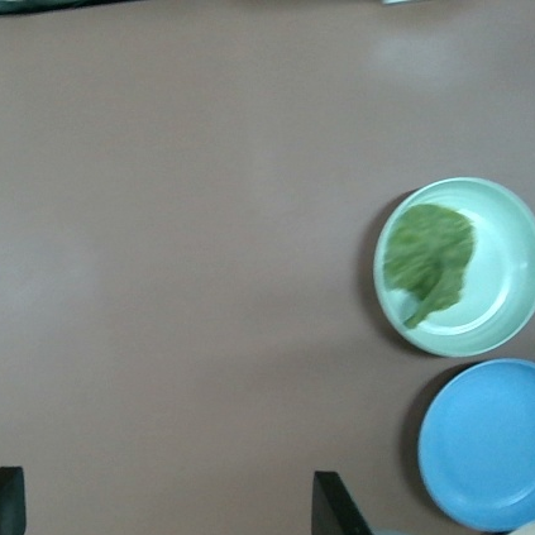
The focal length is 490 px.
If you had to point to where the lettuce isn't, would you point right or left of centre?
Left

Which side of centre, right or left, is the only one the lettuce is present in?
Right

